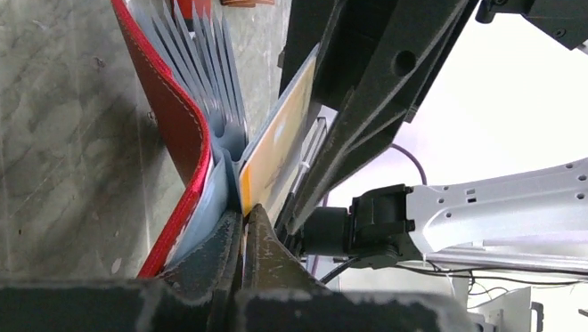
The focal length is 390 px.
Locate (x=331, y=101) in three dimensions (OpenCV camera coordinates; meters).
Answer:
(0.017, -0.030, 0.177)

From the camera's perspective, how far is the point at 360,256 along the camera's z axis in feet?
1.48

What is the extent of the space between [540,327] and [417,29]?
694mm

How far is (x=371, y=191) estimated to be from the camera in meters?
0.47

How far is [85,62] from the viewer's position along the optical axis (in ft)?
0.52

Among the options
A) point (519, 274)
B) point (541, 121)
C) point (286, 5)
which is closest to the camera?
point (286, 5)

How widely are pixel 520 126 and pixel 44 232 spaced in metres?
0.70

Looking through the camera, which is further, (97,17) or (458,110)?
(458,110)

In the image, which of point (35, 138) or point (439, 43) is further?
point (439, 43)

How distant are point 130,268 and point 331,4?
15.5 cm

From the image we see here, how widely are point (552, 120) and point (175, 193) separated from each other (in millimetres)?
638

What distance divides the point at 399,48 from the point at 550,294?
3.018ft

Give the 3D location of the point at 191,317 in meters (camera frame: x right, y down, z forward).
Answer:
(-0.011, 0.017, 0.042)

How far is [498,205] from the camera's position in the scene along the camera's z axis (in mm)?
390

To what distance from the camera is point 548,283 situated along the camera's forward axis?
2.507 feet

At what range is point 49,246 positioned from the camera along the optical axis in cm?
14.1

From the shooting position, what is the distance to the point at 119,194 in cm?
18.1

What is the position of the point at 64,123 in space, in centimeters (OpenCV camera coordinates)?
(-9.3, -1.7, 14.9)

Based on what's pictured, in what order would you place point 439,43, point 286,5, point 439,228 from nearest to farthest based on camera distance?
1. point 439,43
2. point 439,228
3. point 286,5

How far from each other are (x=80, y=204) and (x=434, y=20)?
0.511 ft

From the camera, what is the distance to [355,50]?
162 millimetres

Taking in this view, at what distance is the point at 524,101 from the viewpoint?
24.99 inches
